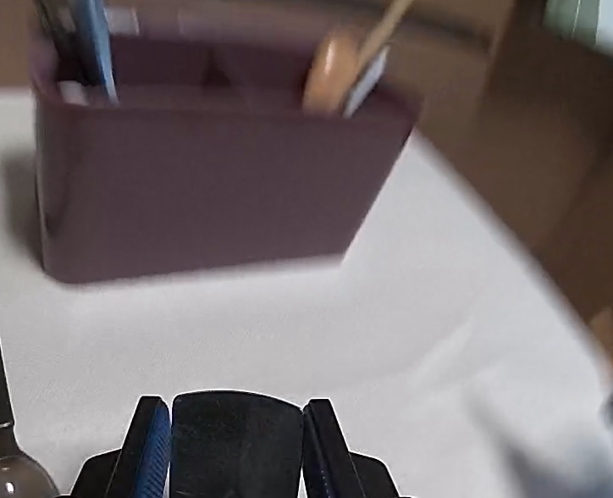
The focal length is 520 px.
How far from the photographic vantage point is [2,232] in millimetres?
242

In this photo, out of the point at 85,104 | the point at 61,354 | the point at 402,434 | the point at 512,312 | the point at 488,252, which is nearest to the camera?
the point at 85,104

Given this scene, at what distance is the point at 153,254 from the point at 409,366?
0.478 ft

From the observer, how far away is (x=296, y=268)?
30.1 centimetres

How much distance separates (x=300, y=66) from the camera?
0.290 m

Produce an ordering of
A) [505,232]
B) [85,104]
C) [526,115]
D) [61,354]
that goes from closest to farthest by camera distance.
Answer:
[85,104]
[61,354]
[526,115]
[505,232]

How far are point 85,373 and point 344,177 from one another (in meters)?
0.156

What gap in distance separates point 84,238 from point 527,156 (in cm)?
67.0

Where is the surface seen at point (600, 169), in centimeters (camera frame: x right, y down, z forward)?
(53.0, -14.4, 82.0)

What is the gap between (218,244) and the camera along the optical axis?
10.12 inches

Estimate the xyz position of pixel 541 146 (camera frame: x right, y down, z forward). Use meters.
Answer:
(0.355, -0.153, 0.716)

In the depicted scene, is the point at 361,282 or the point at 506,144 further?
the point at 506,144

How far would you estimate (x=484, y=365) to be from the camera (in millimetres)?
295

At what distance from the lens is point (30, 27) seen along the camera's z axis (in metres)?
0.316

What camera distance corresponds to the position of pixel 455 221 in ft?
1.343

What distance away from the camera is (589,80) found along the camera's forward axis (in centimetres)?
66.1

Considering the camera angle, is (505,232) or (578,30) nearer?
(578,30)

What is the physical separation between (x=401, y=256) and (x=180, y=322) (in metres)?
0.165

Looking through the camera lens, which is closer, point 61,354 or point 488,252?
point 61,354

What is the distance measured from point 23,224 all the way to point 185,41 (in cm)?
13.2

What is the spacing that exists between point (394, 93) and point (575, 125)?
0.591 m

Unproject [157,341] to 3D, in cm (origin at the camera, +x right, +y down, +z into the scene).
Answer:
(-6.8, 4.3, 23.0)

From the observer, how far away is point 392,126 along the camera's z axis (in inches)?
9.89
